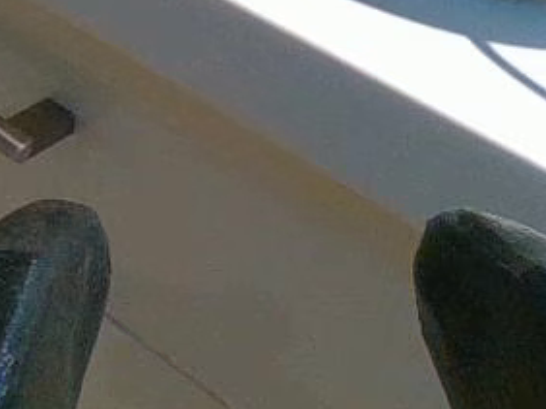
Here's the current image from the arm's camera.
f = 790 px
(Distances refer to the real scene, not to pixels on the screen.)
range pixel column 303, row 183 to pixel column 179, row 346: 4 inches
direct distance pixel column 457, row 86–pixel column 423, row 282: 5 inches
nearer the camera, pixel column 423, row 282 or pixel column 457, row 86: Pixel column 423, row 282
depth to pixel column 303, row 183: 9 inches
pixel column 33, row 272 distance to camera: 3 inches
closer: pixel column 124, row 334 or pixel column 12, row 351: Pixel column 12, row 351
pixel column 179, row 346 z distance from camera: 12 inches
